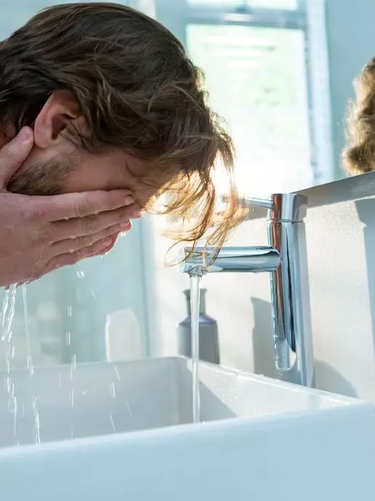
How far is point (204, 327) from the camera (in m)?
1.127
